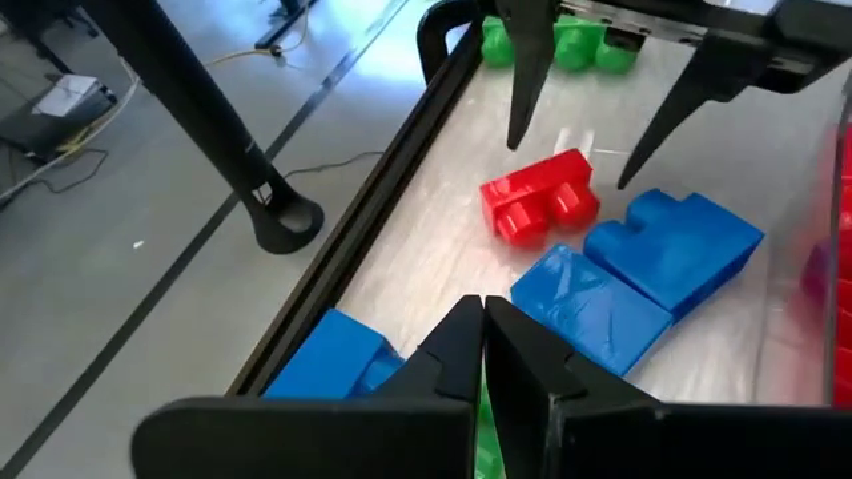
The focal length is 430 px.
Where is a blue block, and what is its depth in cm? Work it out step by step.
Pixel: (569, 294)
Endpoints: (530, 269), (647, 347)
Size in pixels = sqrt((647 - 530)^2 + (347 - 269)^2) = 141 px
Real size ≈ 6.2 cm
Depth = focal length * real size / size in pixels = 430 * 6.2 / 141 = 18.9 cm
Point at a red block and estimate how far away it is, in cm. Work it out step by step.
Pixel: (542, 194)
Endpoints: (487, 224), (587, 184)
Size in pixels = sqrt((587 - 487)^2 + (224 - 184)^2) = 108 px
Real size ≈ 6.3 cm
Depth = focal length * real size / size in pixels = 430 * 6.3 / 108 = 25.1 cm
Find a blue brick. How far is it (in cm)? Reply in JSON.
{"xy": [344, 361], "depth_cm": 20.7}
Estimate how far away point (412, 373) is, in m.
0.066
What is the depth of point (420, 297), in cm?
25.7
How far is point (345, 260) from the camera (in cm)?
27.3
